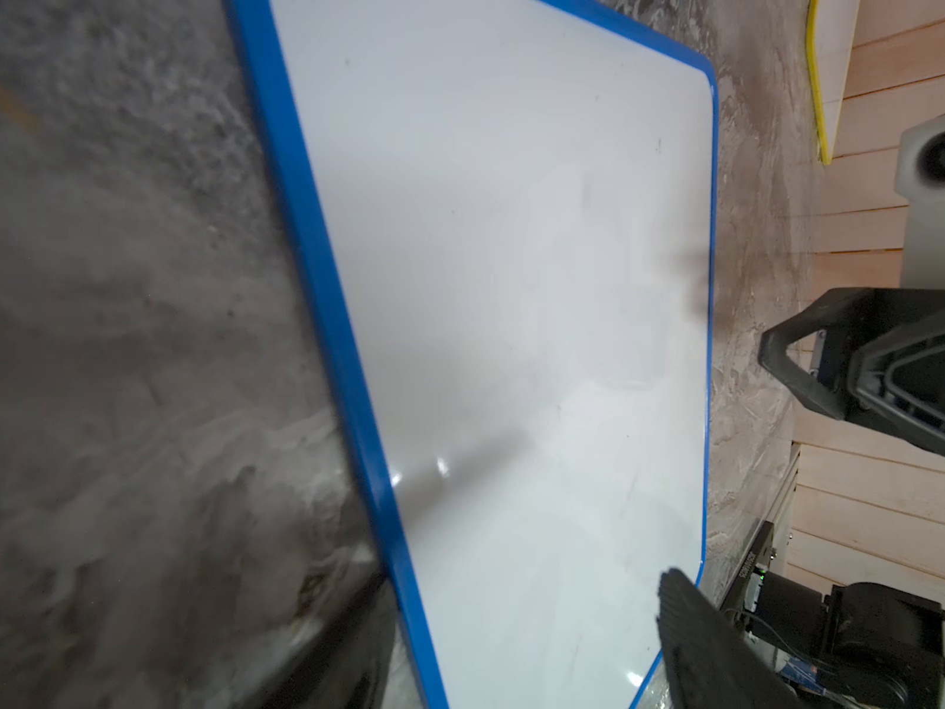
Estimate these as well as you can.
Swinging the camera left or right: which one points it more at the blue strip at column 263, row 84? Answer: left
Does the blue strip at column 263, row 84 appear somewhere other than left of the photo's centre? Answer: no
